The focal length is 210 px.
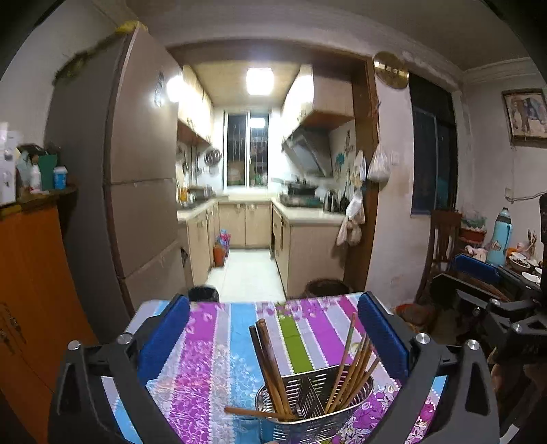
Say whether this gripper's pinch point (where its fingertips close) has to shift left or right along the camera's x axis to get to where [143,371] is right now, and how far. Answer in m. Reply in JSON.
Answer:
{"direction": "left", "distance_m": 0.051}

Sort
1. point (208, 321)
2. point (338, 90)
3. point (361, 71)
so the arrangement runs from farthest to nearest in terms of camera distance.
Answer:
point (338, 90), point (361, 71), point (208, 321)

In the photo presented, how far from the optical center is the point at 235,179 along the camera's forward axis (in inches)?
134.04

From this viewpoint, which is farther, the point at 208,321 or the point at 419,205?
the point at 419,205

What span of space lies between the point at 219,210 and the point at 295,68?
2125mm

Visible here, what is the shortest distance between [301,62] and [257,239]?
7.912 feet

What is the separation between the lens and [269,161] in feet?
11.036

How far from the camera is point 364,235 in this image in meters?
1.457

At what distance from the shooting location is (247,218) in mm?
3004

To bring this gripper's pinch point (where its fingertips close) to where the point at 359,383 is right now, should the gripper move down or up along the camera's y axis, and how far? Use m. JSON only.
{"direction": "down", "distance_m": 0.162}

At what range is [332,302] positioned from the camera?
616 mm

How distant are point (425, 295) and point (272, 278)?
1.634 m

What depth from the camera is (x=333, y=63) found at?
1.173m

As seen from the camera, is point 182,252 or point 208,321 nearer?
point 208,321

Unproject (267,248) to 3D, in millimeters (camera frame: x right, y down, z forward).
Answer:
(-81, 247, 3212)

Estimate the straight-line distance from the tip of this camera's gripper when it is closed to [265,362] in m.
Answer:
0.137

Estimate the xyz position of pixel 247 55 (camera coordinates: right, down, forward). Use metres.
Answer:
(-0.184, -1.295, 1.129)

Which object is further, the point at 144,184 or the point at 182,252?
the point at 182,252

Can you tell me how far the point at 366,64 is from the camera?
1.055m

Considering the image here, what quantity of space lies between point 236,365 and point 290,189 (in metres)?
2.020

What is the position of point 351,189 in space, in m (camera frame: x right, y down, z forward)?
(0.649, -0.358, 1.620)

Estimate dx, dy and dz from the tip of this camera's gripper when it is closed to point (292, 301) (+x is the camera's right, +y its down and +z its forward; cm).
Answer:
(6.1, 17.8, 49.3)

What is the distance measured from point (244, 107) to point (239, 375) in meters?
3.582

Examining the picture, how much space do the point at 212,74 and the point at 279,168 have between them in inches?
72.79

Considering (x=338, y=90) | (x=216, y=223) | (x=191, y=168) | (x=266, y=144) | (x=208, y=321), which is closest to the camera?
(x=208, y=321)

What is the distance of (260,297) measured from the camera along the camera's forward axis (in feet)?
6.338

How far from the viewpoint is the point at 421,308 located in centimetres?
140.2
